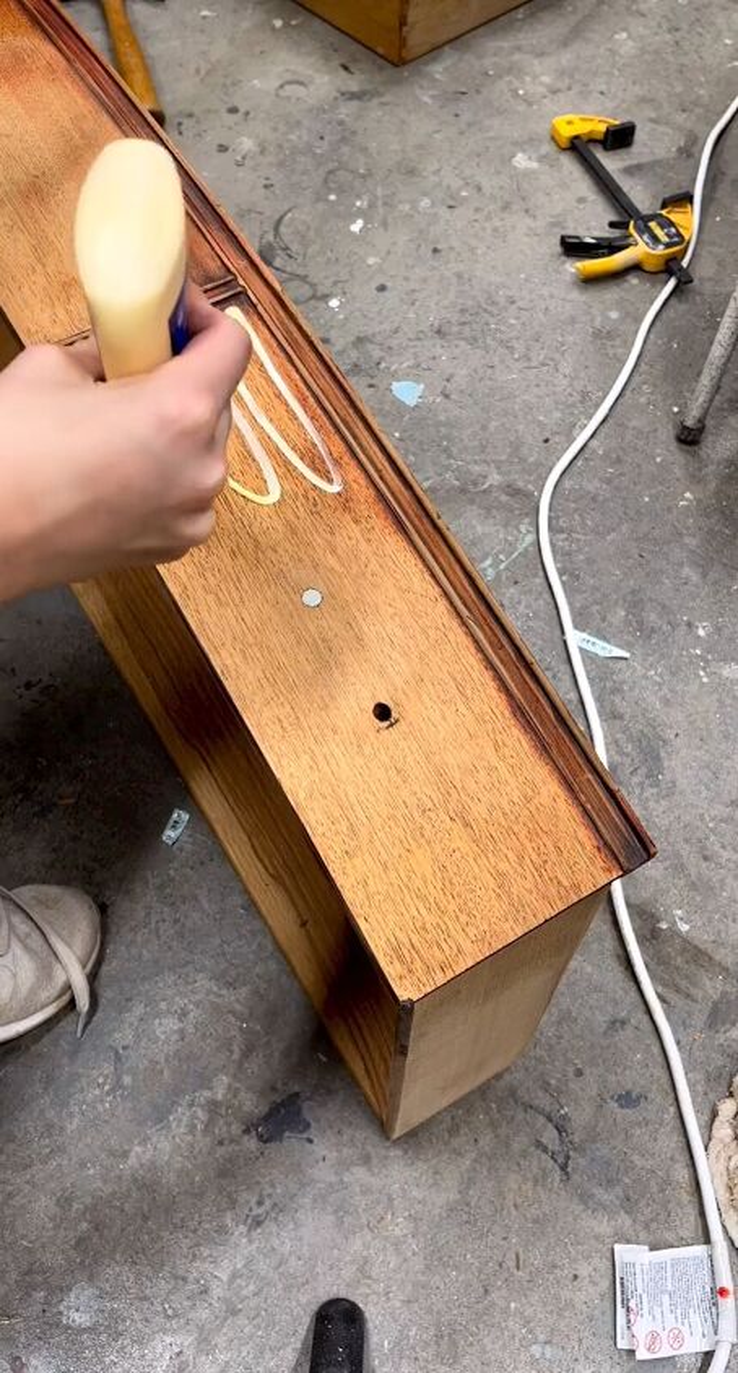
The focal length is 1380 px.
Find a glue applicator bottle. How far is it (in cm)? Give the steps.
Position in the image: (134, 255)
Edges: (129, 138), (138, 372)
Size in the image = sqrt((138 - 129)**2 + (372 - 138)**2) = 234 px
Actual size ~ 12.7 cm
Depth = focal length * actual size / size in the image = 1380 * 12.7 / 234 = 74.9 cm
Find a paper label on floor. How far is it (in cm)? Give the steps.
Position in the image: (665, 1300)
Edges: (644, 1245), (680, 1352)
Size in the image = sqrt((680 - 644)**2 + (1352 - 1245)**2) = 113 px
Actual size ~ 9.4 cm
Depth = focal length * actual size / size in the image = 1380 * 9.4 / 113 = 114.8 cm
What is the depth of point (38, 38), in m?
1.25
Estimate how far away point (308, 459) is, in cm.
102.1
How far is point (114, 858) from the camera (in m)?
1.35
